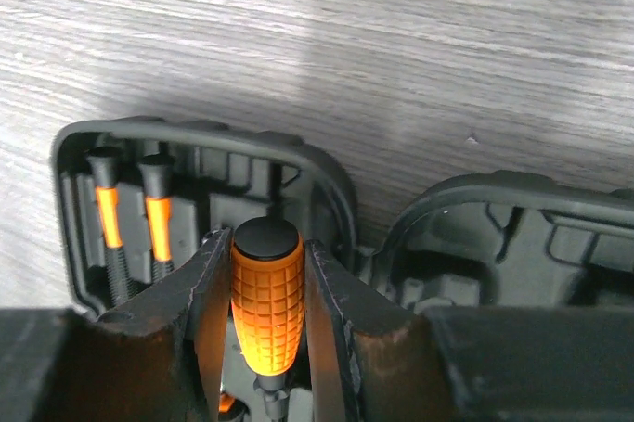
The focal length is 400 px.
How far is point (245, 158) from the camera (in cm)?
16.2
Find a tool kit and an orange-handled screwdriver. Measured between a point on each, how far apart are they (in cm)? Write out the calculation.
Tool kit: pixel (507, 238), depth ≈ 13.7 cm
Orange-handled screwdriver: pixel (266, 252), depth ≈ 12.8 cm
Offset across the image ≈ 8.2 cm
Depth offset = 13.7 − 12.8 = 0.9 cm
Total distance = √(offset across the image² + depth offset²) = √(8.2² + 0.9²) = 8.2 cm
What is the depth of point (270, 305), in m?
0.132
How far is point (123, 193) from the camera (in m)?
0.180
